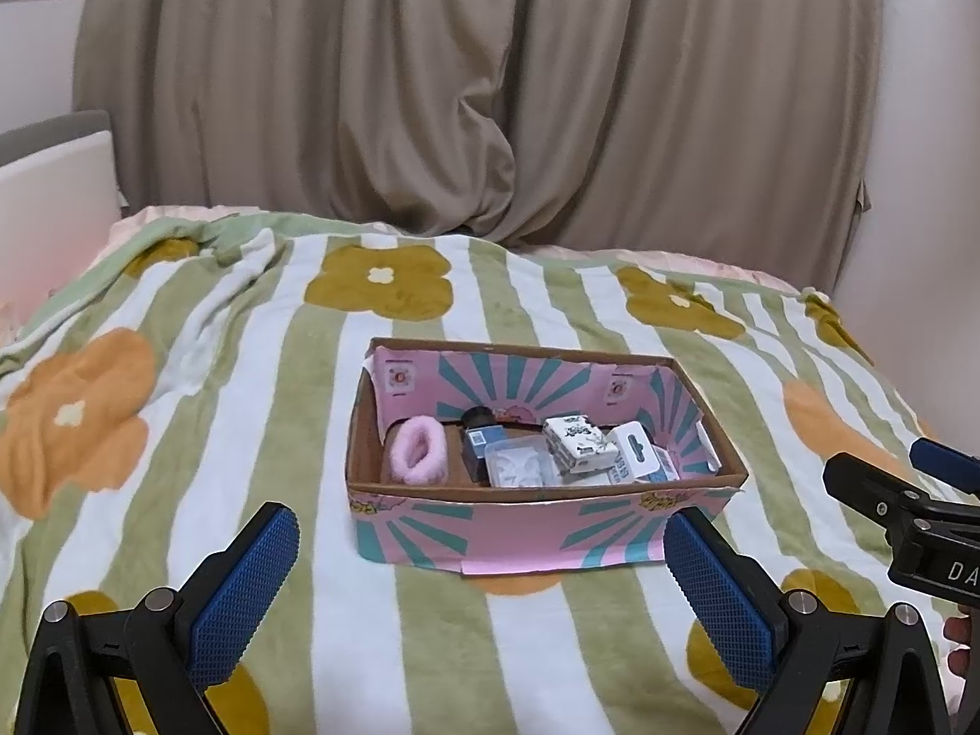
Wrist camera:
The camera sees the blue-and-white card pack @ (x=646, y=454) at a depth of 36.8 centimeters.
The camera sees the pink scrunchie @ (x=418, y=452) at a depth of 36.7 centimeters.
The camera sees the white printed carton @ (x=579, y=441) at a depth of 37.5 centimeters.
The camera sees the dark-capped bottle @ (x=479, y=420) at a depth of 42.8 centimeters.
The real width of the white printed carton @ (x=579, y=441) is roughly 5.0 centimeters.
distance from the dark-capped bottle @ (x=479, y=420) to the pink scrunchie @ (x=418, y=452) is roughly 8.3 centimeters
